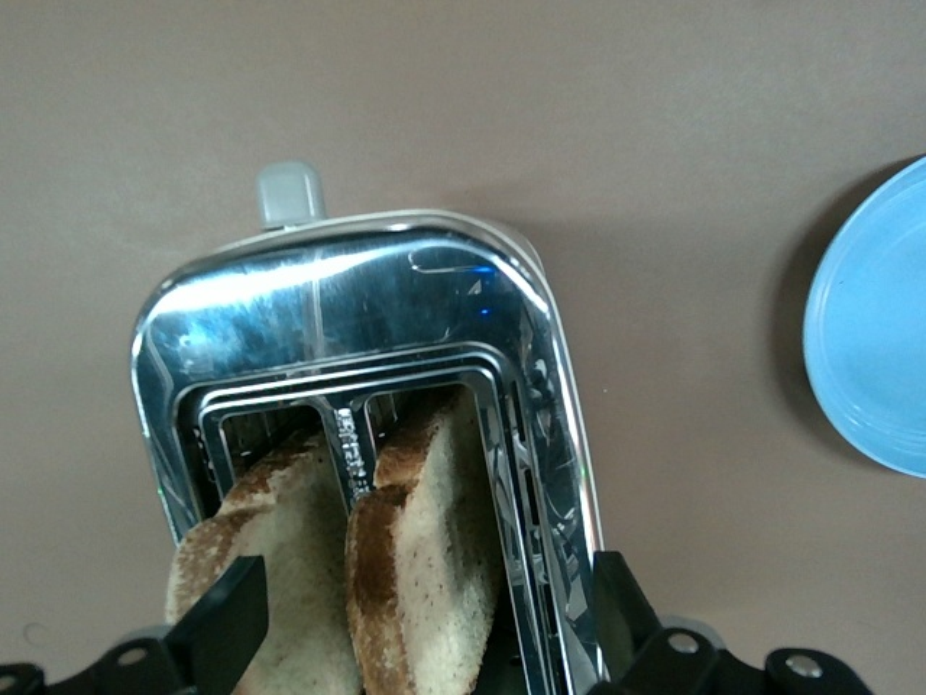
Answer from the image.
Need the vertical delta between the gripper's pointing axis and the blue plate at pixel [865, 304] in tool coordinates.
The blue plate is 76 mm up.
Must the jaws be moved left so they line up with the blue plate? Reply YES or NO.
NO
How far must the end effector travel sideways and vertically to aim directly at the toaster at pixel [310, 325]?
40 mm to the left and 70 mm up to line up with the toaster at pixel [310, 325].
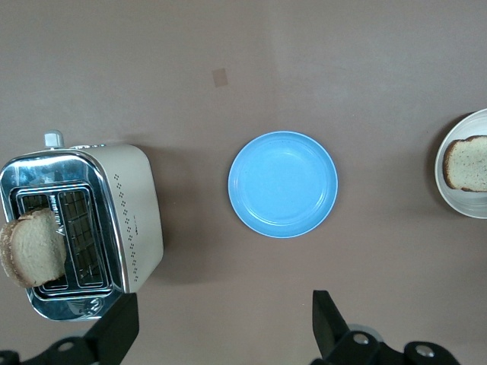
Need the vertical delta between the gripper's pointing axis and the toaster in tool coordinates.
The toaster is 39 mm up.
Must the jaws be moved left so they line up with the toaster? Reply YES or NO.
YES
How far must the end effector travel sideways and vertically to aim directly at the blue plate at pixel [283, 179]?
79 mm to the right and 41 mm up to line up with the blue plate.
